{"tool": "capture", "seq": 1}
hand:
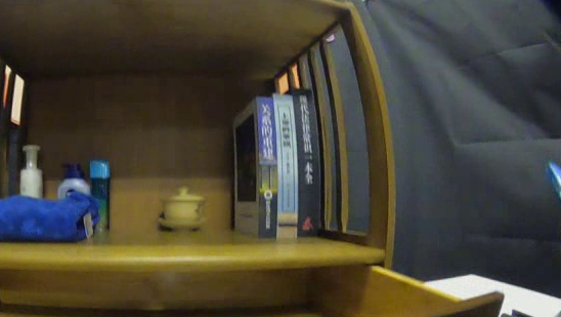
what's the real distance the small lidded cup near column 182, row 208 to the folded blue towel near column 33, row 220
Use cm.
roughly 31.0 centimetres
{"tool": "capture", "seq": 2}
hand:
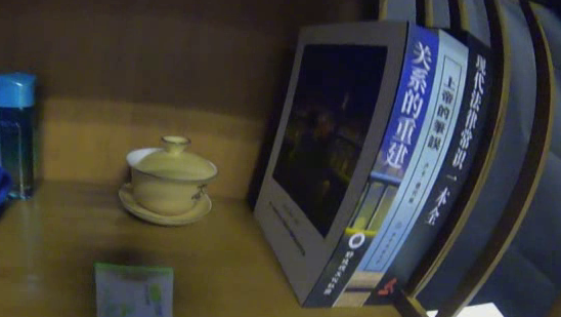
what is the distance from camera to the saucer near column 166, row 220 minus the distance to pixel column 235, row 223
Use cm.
roughly -5.8 centimetres
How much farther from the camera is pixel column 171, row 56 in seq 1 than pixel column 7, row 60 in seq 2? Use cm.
35.7 centimetres
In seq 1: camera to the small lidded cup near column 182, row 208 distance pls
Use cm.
roughly 64.0 centimetres
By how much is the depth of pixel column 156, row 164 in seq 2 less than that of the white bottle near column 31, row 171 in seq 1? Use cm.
21.1 centimetres
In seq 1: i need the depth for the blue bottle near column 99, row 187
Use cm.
roughly 61.7 centimetres
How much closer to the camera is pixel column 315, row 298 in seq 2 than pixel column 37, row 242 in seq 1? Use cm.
11.2 centimetres
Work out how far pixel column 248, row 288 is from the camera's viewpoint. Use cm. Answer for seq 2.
roughly 26.2 centimetres
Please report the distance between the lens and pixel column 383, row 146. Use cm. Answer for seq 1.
roughly 46.0 centimetres
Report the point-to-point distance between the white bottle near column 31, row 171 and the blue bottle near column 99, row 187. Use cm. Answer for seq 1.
roughly 16.0 centimetres
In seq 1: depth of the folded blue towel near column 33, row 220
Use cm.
roughly 37.4 centimetres
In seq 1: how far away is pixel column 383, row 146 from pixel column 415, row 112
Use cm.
roughly 96.9 centimetres
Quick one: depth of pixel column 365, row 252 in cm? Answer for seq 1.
roughly 43.0 centimetres
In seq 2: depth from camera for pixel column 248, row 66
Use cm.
roughly 42.7 centimetres
